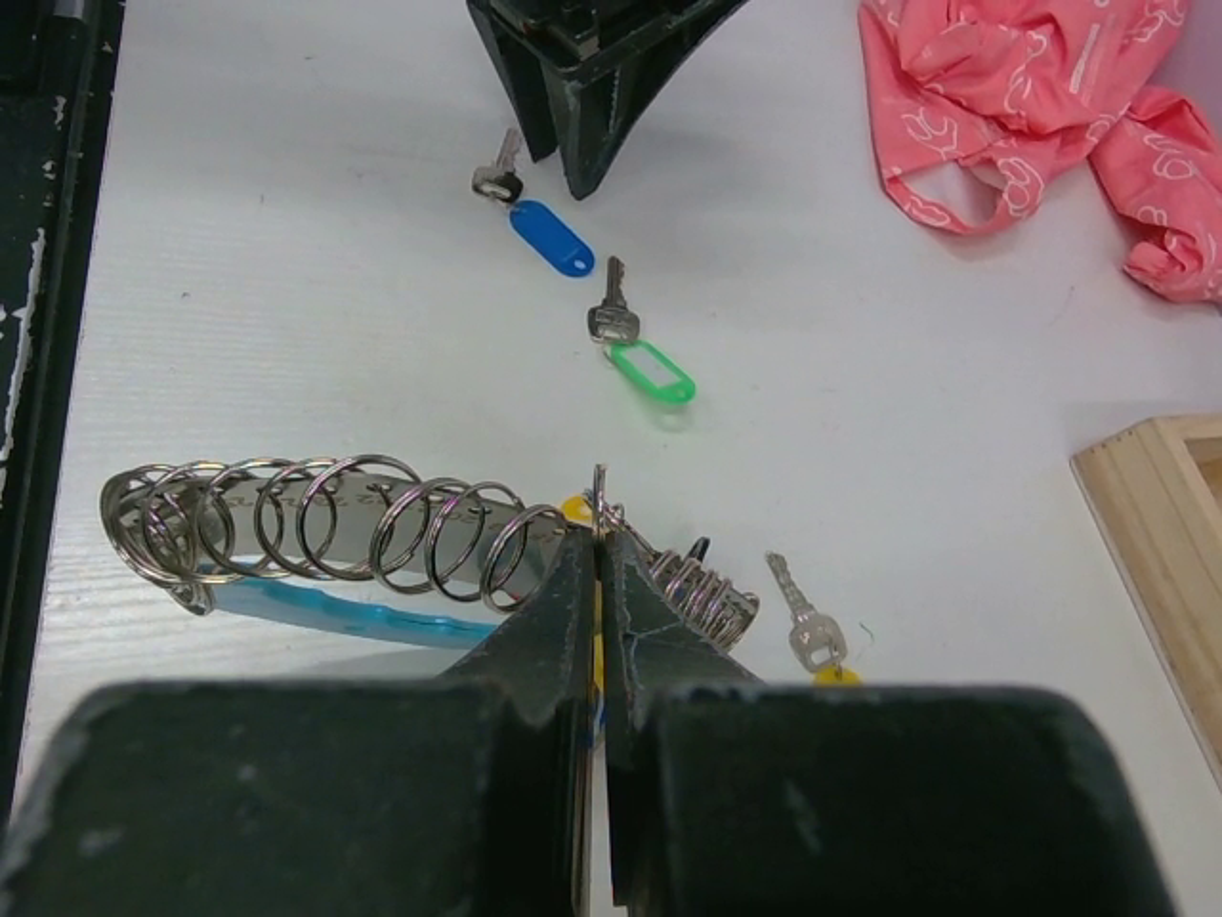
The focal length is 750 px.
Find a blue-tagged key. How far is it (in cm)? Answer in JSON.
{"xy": [499, 182], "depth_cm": 36.1}
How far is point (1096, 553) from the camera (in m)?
0.392
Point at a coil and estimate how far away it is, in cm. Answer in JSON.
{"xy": [172, 539], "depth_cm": 12.8}
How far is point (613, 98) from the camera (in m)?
0.313
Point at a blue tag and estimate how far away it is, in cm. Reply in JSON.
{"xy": [531, 218], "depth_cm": 35.3}
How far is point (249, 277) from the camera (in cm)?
30.0
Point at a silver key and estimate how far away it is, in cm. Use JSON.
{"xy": [613, 323], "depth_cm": 34.7}
